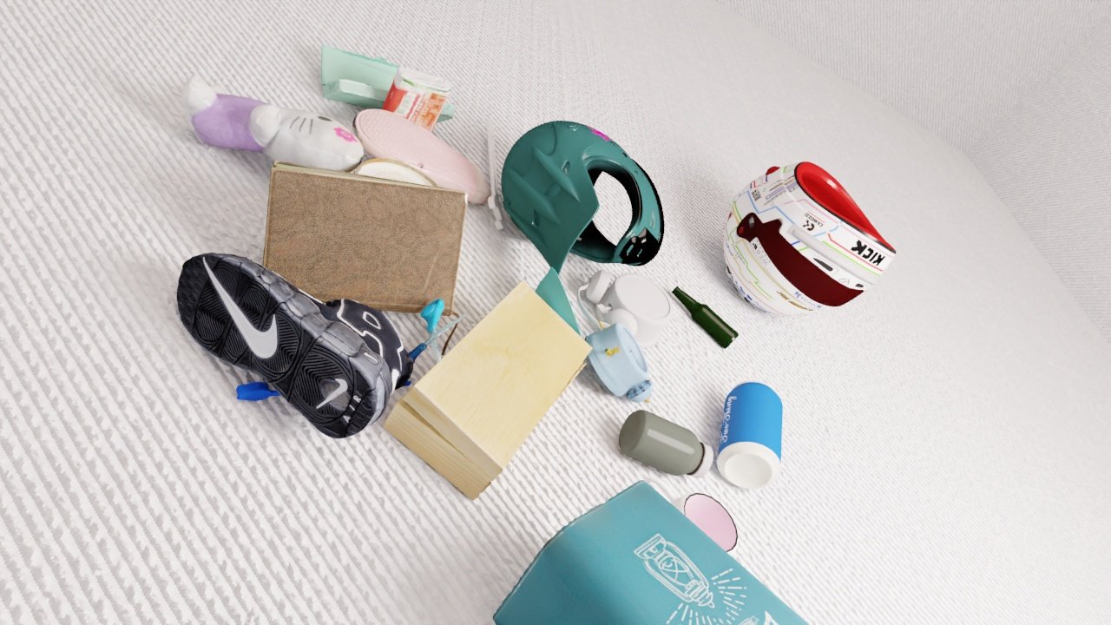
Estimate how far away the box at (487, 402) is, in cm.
87.8
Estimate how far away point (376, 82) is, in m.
1.147
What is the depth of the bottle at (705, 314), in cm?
125.1
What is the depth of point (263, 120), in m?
0.912
